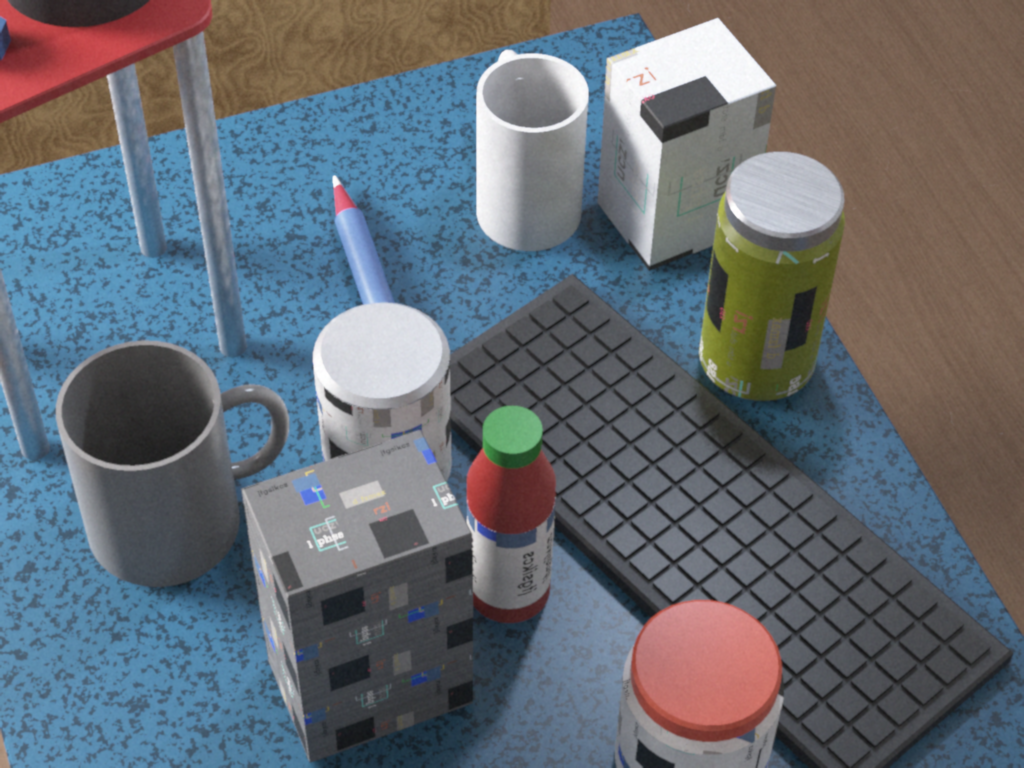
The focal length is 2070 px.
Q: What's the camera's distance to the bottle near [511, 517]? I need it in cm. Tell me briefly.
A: The bottle near [511, 517] sits about 106.3 cm away.
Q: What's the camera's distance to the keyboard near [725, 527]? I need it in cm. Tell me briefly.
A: The keyboard near [725, 527] sits about 116.9 cm away.
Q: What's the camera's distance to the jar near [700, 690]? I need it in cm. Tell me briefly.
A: The jar near [700, 690] sits about 100.3 cm away.
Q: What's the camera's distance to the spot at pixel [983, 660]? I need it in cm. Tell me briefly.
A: The spot at pixel [983, 660] sits about 111.8 cm away.
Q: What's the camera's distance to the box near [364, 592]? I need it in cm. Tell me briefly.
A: The box near [364, 592] sits about 98.4 cm away.
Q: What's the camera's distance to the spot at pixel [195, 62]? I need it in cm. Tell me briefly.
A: The spot at pixel [195, 62] sits about 106.6 cm away.
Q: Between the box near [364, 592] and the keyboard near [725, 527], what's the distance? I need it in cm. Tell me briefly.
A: ~26.6 cm
